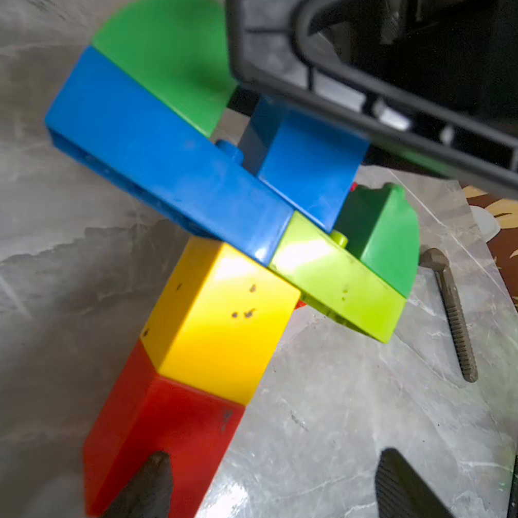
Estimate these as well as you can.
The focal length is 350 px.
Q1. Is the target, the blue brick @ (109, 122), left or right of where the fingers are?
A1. That's left.

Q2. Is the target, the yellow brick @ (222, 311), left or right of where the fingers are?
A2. That's left.

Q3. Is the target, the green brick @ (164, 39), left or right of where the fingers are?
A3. That's left.

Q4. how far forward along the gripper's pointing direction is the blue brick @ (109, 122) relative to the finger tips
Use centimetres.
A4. Around 2.2 centimetres forward.

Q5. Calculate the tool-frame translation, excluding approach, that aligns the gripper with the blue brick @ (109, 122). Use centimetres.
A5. Move the gripper 3.7 centimetres left and 8.1 centimetres up.

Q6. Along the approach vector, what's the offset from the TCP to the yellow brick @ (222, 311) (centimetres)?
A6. Approx. 1.7 centimetres.

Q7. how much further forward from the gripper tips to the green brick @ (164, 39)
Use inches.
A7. Approx. 1.3 inches.

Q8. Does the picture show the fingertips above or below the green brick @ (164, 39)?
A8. In the picture, the fingertips are below the green brick @ (164, 39).

